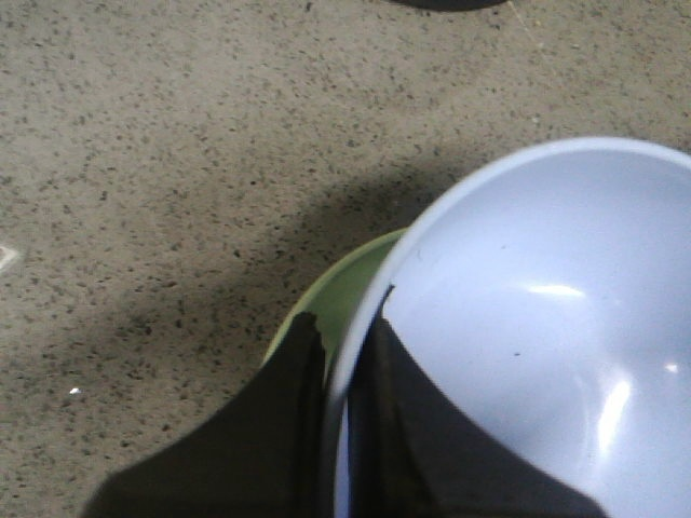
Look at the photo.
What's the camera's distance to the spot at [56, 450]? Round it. Approx. 0.17 meters.
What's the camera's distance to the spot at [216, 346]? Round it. Approx. 0.19 meters.
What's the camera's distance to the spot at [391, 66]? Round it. Approx. 0.24 meters.
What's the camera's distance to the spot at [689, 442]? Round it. Approx. 0.16 meters.
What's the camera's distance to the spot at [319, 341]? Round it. Approx. 0.11 meters.
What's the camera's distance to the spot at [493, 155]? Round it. Approx. 0.24 meters.
